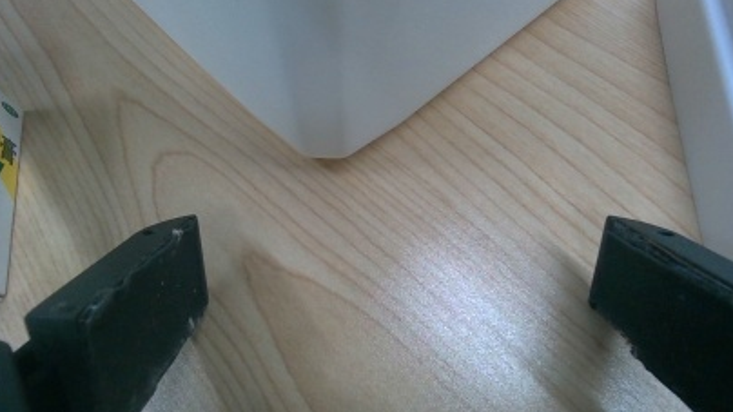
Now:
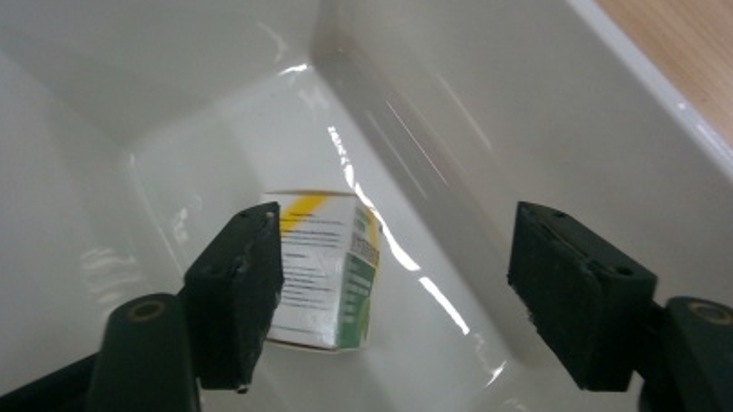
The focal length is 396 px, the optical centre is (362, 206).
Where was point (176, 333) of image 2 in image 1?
on the gripper
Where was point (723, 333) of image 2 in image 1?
on the gripper
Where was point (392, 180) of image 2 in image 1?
out of view
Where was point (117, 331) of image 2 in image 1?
on the gripper
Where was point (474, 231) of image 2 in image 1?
out of view
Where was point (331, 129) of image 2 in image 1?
out of view
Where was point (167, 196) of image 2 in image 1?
out of view
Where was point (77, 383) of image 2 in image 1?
on the gripper
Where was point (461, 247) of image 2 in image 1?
out of view
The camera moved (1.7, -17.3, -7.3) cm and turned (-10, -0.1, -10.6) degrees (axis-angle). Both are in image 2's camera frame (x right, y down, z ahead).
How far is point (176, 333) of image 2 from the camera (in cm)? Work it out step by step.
In image 1: it moves with the camera, so can't triangulate
Estimated depth ≈ 5.9 cm
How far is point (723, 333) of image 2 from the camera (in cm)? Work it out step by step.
In image 1: it moves with the camera, so can't triangulate
Estimated depth ≈ 6.0 cm
